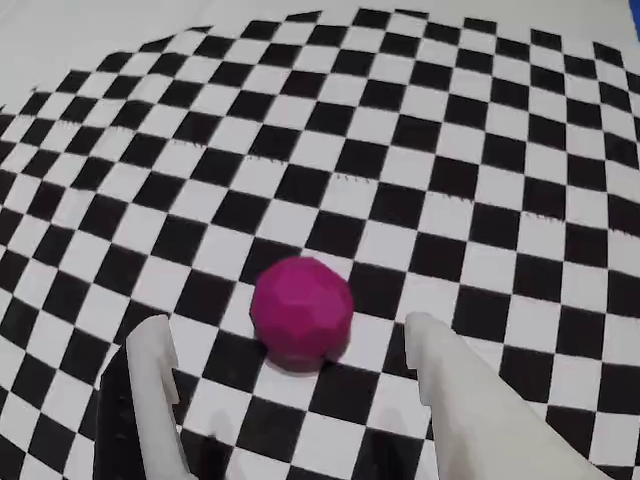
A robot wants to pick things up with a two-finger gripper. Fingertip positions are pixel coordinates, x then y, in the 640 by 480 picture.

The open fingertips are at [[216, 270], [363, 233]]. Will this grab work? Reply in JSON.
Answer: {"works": false, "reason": "slips"}

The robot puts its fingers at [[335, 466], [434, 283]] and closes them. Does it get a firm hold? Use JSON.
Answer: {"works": false, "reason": "misses"}

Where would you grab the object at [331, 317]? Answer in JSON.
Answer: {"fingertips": [[225, 338], [384, 305]]}

